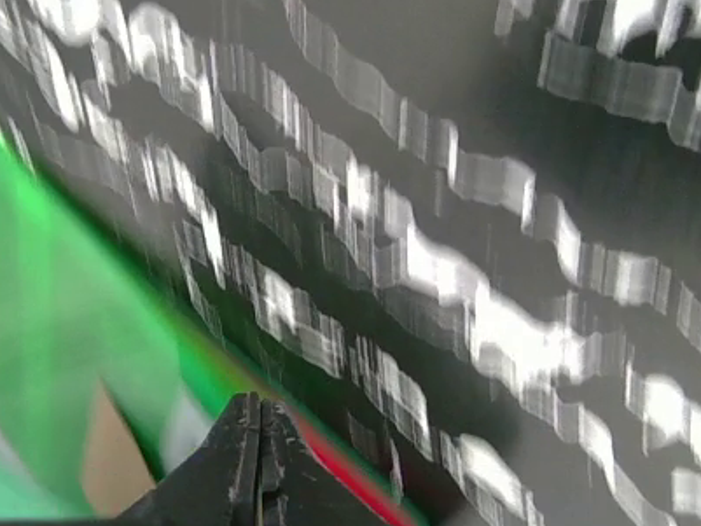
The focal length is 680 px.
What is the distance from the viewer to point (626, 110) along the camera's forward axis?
6.62 inches

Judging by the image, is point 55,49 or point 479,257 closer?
point 479,257

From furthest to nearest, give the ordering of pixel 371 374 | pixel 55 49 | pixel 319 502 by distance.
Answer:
1. pixel 55 49
2. pixel 371 374
3. pixel 319 502

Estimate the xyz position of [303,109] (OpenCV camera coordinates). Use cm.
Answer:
(-1.6, -4.9, 22.4)

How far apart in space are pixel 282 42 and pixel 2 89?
7.44 inches

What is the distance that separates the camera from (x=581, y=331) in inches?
7.83

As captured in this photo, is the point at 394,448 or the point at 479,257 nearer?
the point at 479,257

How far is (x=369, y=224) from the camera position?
22.8 centimetres

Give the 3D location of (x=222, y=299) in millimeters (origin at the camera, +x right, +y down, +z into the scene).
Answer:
(-56, 16, 293)

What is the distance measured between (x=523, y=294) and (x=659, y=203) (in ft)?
0.152

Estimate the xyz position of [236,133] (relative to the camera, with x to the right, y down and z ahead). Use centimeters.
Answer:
(-4.1, -4.6, 24.7)

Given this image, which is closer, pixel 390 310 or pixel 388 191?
pixel 388 191

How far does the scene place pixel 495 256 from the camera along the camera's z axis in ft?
0.673

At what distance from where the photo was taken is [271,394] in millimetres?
302

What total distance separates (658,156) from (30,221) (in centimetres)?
30.9

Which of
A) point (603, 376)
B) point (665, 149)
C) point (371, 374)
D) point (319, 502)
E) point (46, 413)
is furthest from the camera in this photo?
point (46, 413)

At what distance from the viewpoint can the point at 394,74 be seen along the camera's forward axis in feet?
0.655

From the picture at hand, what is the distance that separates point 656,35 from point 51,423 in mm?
446

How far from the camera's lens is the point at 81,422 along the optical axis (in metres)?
0.423

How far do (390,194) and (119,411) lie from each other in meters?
0.239

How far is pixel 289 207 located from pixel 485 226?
0.247ft

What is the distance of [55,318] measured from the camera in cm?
38.7

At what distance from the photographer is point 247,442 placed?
0.345 feet
